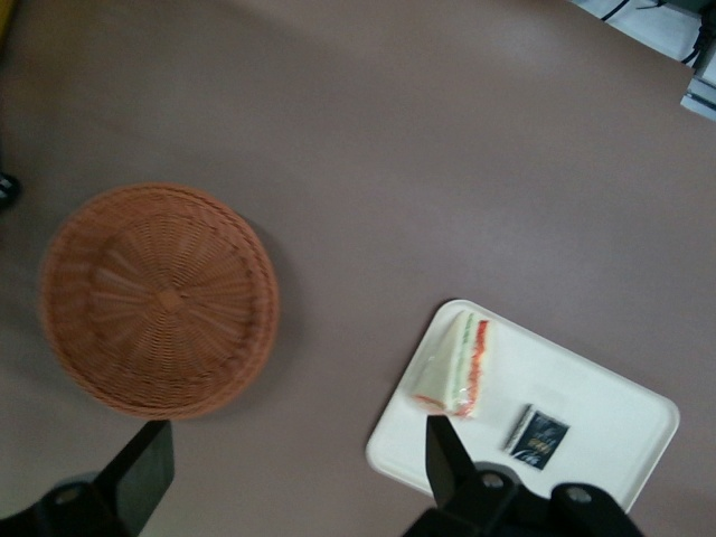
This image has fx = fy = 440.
Estimate the camera's range to the point at (130, 434).
A: 233.1 cm
B: 59.9 cm
C: 118.2 cm
-> B
Tell me how far it is between the point at (53, 46) and the point at (130, 434).
A: 233.3 cm
B: 24.4 cm
C: 110.0 cm
D: 51.8 cm
-> D
Checking: how far is the point at (25, 418) from my camera right now?
A: 31.3 cm
B: 59.3 cm
-> B
In this picture, how far from the camera is the point at (53, 46)?
A: 90.9 cm
B: 54.6 cm
-> B
